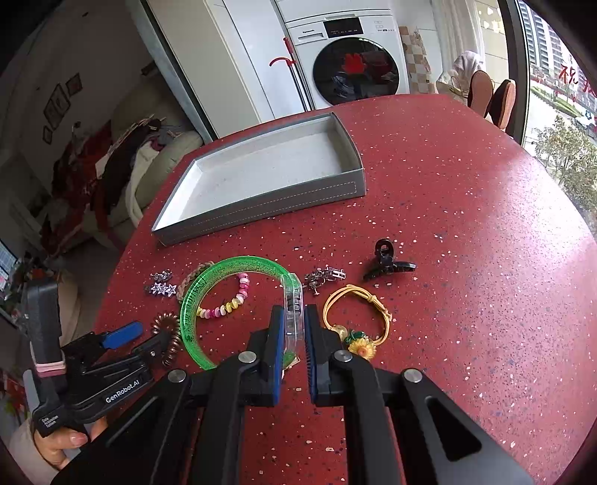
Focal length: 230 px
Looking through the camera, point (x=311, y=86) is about one hundred five centimetres away.
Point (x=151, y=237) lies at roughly thirty-six centimetres from the camera.
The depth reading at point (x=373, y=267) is nineteen centimetres.
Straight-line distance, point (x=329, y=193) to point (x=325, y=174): six centimetres.
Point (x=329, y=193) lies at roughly twenty-four centimetres from the camera.
